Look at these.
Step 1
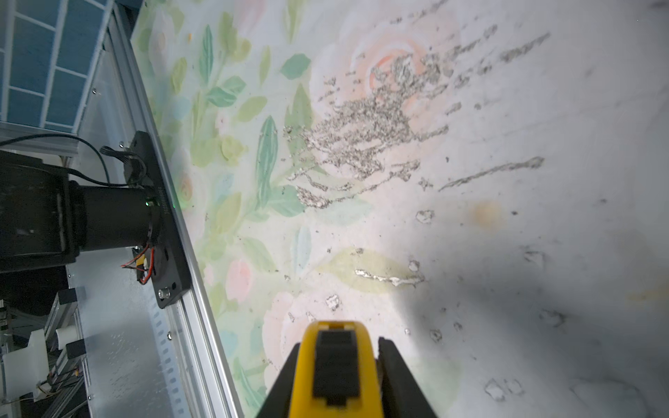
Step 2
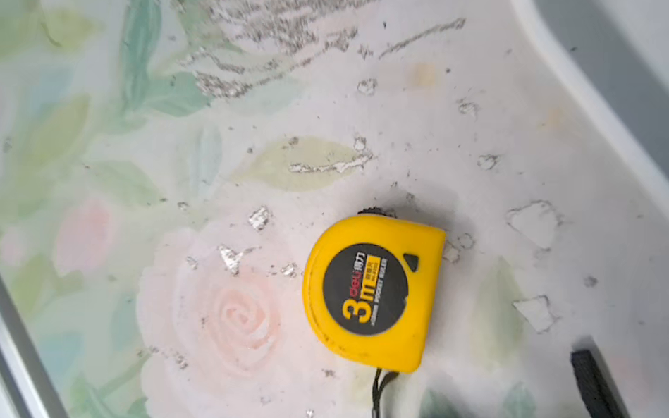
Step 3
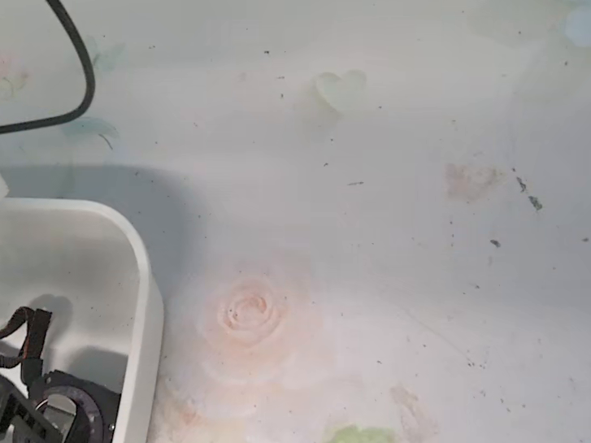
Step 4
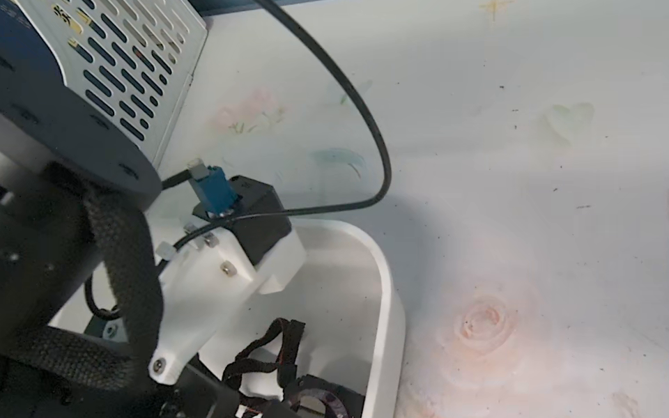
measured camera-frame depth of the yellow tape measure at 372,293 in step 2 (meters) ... 0.193
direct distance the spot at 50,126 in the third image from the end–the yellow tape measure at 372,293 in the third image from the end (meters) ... 0.201
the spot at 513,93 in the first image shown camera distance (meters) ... 0.101
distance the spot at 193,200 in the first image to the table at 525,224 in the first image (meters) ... 0.274
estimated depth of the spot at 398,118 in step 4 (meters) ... 0.408
